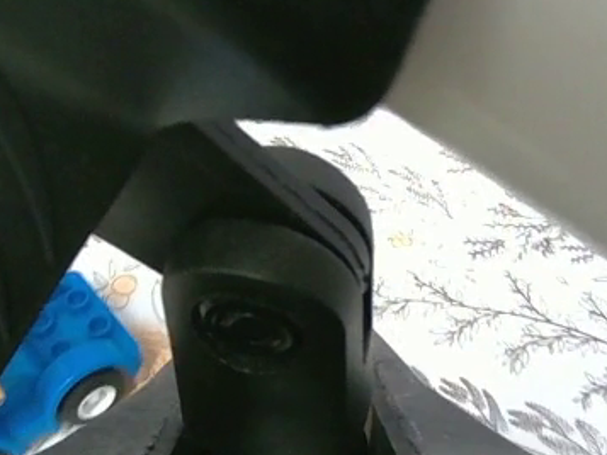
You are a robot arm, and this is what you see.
Say whether the surface at (191,85) is located less than 40 millimeters from the camera that shot this. Answer yes or no.
No.
Estimate the camera's range to the surface at (118,275). Roughly is fine.
Around 311 millimeters.
Range to the surface at (7,292)? Roughly is fine.
Around 66 millimeters.
Determine the distance from the surface at (7,292) to the surface at (147,280). Roughly is fine.
Around 247 millimeters.
I want the one farther from the camera, the surface at (187,236) or the surface at (147,280).
The surface at (147,280).
